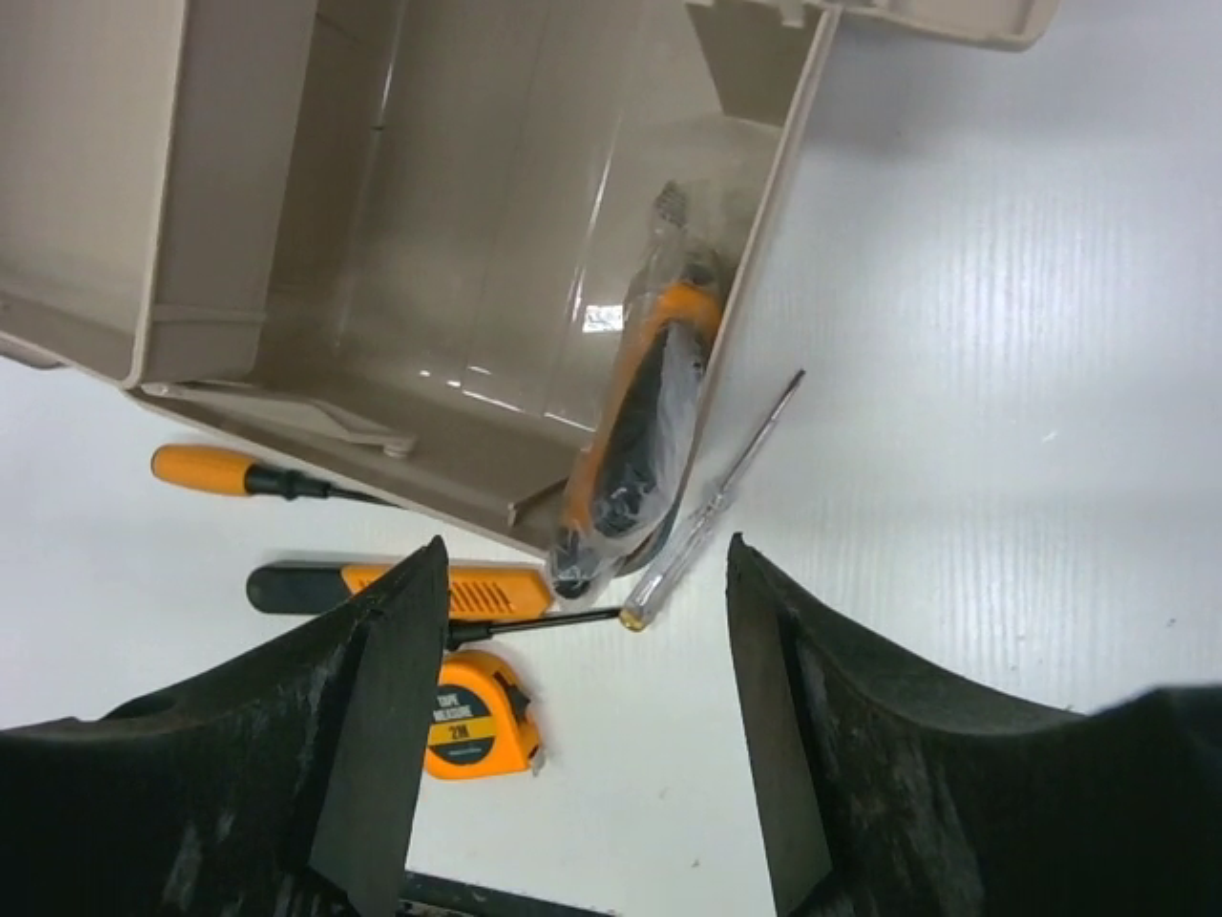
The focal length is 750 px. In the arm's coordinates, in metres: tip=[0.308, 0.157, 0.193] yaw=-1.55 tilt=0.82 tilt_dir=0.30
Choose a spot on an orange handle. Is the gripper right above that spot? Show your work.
Orange handle: at (210, 469)
Spot straight below the gripper: (634, 528)
Gap right in the image ≈ -0.251 m
Gap up in the image ≈ -0.002 m
Image right, in the arm's axes = (cos(yaw), sin(yaw)) = (cos(-1.55), sin(-1.55)) = (0.021, -1.000)
Image up, in the arm's axes = (-sin(yaw), cos(yaw)) = (1.000, 0.021)
Move = gap right × image right + gap up × image up = -0.251 × (0.021, -1.000) + (-0.002) × (1.000, 0.021) = (-0.007, 0.251) m
Goal = tip + move = (0.308, 0.157) + (-0.007, 0.251) = (0.301, 0.408) m
Distance to move = √((-0.007)² + 0.251²) = 0.251 m
Lined up (within 0.02 m)? 0.251 ≥ 0.02, so no
